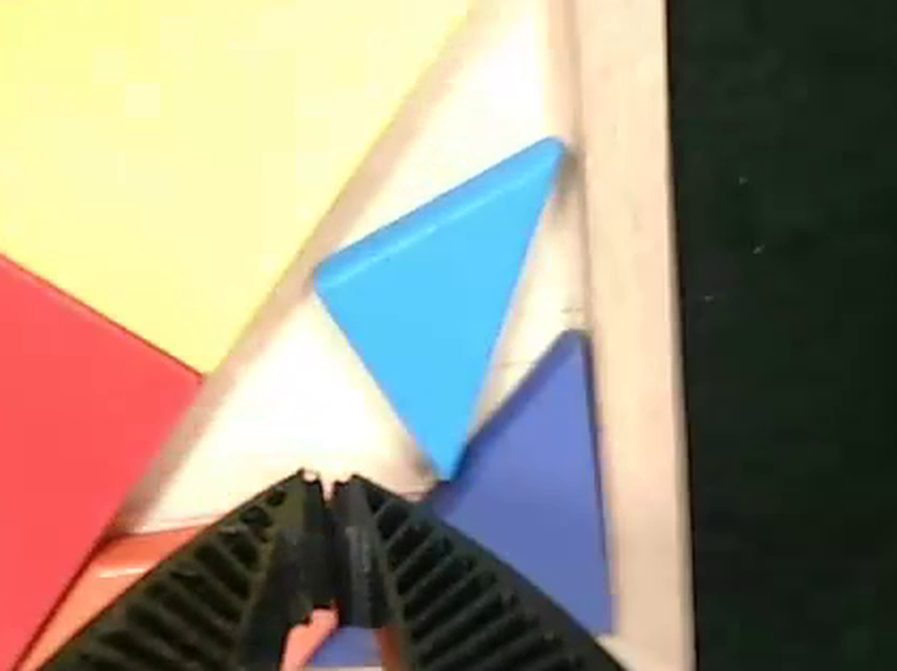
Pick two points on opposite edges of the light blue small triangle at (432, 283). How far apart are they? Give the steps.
Physical size ≈ 2.4 cm
Opposite edges: (339, 251), (512, 311)
Size in pixels = √((512 − 339)² + (311 − 251)²) = 183 px
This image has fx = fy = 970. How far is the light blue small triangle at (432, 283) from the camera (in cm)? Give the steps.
Distance = focal length × physical size / size in pixels = 970 × 2.4 / 183 = 12.7 cm
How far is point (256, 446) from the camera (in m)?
0.142
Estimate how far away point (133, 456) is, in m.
0.136
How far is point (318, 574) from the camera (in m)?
0.126
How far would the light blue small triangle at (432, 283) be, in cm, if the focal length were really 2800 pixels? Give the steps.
Distance = focal length × physical size / size in pixels = 2800 × 2.4 / 183 = 36.7 cm
